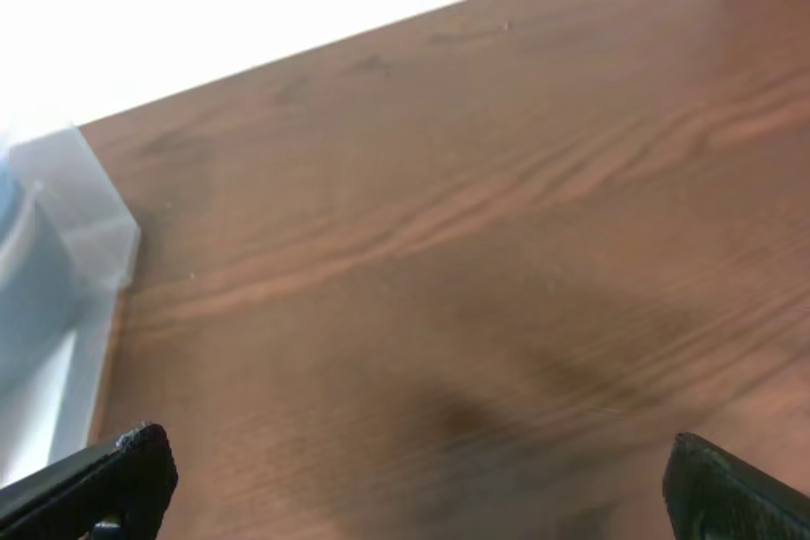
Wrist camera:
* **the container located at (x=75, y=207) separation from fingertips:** 13.8 inches
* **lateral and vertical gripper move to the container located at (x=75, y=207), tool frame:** left by 9.1 inches; down by 1.0 inches
